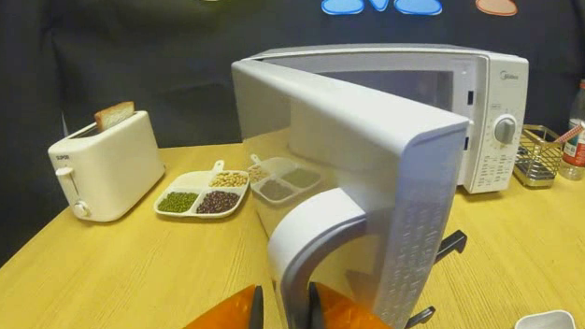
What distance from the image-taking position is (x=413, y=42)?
0.724 m

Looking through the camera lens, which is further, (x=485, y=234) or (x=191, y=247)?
(x=191, y=247)

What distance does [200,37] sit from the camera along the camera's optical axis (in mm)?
721

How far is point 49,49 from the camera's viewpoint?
25.26 inches

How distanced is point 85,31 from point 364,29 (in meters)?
0.801

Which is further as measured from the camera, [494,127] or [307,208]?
[494,127]

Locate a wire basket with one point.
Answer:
(536, 157)

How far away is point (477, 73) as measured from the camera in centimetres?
32.6

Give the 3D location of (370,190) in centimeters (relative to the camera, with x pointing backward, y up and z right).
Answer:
(-10.5, -1.0, 2.7)

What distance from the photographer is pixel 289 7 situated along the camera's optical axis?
695 mm

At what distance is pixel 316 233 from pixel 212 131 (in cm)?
75.6

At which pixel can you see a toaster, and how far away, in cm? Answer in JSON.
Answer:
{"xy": [105, 170], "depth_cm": 41.5}

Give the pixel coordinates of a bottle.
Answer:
(580,129)

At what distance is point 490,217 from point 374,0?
661mm

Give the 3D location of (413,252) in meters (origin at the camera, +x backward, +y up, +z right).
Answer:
(-0.109, -0.039, 0.048)

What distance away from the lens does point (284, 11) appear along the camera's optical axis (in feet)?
2.293

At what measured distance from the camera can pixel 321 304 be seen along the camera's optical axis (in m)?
0.115

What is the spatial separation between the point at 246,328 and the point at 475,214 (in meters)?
0.383

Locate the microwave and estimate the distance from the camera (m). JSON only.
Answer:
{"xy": [489, 99], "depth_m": 0.328}

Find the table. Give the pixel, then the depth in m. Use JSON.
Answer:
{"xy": [125, 287], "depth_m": 0.300}

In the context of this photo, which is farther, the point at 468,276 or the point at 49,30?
the point at 49,30

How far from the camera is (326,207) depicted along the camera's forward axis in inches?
4.62

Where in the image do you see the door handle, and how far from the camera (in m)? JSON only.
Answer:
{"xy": [301, 259], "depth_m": 0.106}
